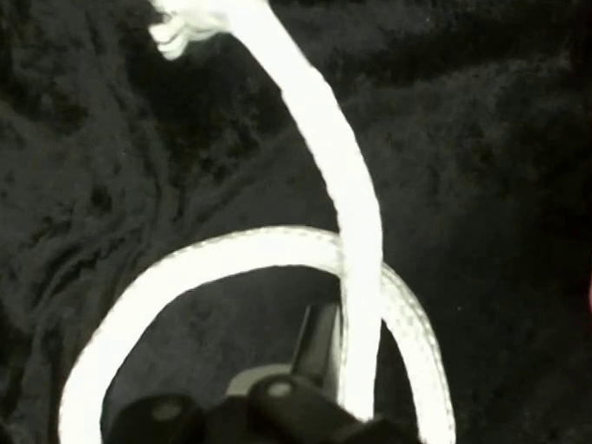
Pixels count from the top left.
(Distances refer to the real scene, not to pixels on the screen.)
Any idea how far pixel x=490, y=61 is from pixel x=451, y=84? 1.5 cm.
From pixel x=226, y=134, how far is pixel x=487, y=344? 12.0 cm.
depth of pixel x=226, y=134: 22.4 cm.
